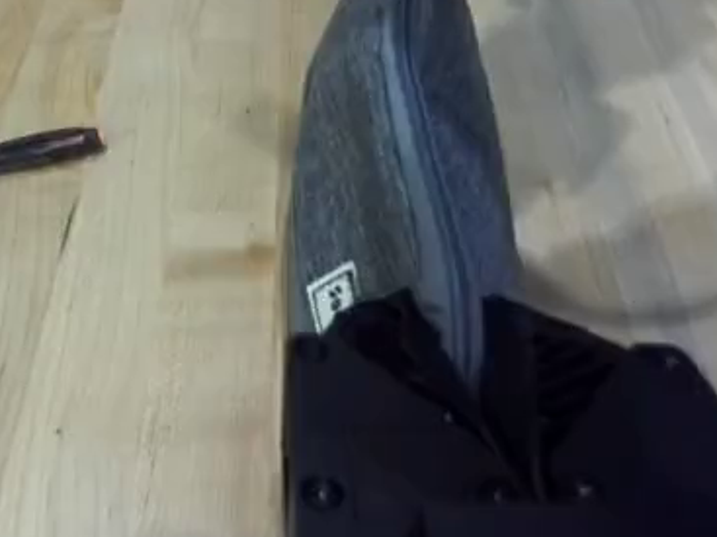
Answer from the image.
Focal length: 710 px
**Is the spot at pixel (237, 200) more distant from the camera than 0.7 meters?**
Nope

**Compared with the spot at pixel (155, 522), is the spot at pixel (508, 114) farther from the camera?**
Yep

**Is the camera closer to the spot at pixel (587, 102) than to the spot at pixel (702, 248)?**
Nope

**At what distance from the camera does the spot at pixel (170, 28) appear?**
0.376 meters

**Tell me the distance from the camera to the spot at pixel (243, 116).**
0.340 meters

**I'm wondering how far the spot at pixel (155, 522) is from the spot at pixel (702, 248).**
0.240 meters

